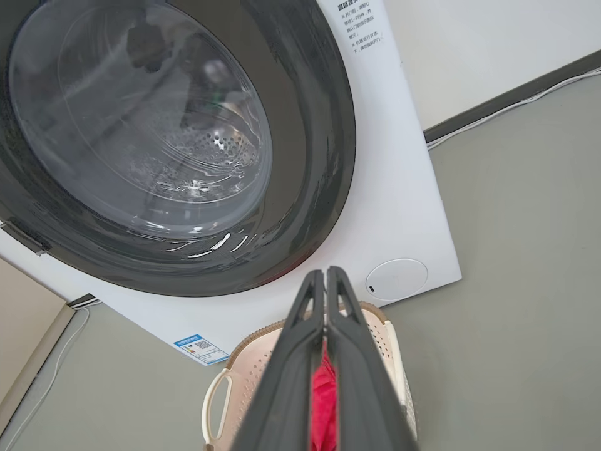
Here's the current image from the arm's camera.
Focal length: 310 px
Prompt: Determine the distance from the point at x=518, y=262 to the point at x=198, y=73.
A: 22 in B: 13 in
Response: A: 22 in

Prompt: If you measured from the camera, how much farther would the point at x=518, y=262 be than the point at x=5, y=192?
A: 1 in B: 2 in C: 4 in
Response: C: 4 in

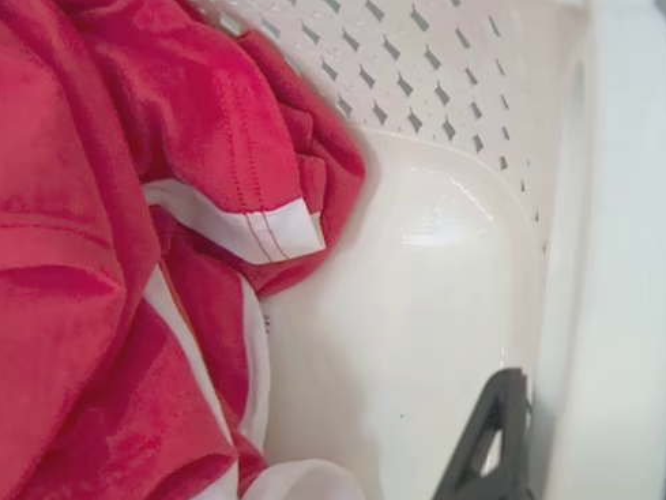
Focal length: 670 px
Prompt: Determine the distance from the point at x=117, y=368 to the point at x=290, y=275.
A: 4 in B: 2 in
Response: B: 2 in

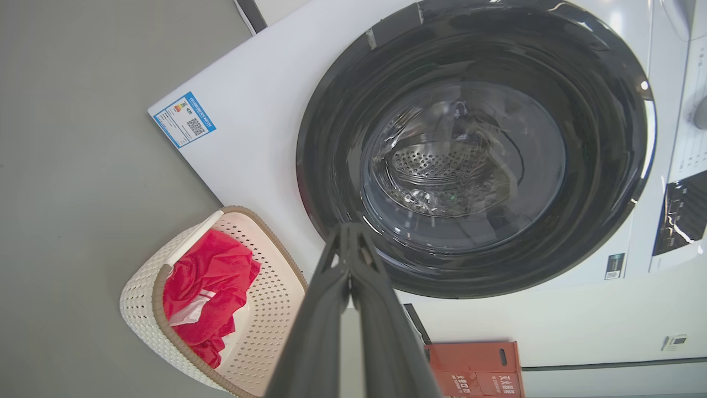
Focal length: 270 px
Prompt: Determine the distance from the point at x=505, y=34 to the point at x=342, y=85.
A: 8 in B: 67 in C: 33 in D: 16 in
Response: A: 8 in

